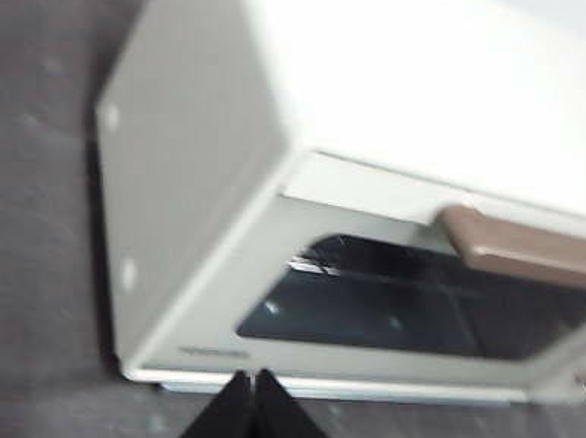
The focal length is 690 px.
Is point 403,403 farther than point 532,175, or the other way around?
point 403,403

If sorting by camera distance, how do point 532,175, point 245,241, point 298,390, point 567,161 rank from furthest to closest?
point 298,390
point 567,161
point 532,175
point 245,241

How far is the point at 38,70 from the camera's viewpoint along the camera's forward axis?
513 mm

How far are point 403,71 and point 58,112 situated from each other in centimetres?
28.3

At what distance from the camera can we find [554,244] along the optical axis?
1.019 feet

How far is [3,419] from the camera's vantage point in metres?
0.328

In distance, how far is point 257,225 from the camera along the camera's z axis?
276mm

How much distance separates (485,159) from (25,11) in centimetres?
41.6

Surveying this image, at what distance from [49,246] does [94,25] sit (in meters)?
0.259

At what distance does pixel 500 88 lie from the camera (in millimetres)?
364

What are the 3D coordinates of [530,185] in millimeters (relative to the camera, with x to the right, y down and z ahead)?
(103, -14, 306)

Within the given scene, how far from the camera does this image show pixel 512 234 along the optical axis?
29.6cm

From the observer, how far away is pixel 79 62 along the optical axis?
54.6 cm

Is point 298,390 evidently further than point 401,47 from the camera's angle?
Yes

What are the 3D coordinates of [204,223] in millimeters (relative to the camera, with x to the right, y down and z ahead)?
(-38, 2, 290)

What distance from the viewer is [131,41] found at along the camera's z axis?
0.430 m

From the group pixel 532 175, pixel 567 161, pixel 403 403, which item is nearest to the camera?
pixel 532 175

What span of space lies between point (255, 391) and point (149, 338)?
0.748ft

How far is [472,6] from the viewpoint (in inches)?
17.08

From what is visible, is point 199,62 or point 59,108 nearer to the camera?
point 199,62

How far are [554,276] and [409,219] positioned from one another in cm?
6.9

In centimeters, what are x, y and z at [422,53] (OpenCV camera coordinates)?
(6.3, -8.1, 34.1)

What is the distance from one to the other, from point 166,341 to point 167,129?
107 millimetres
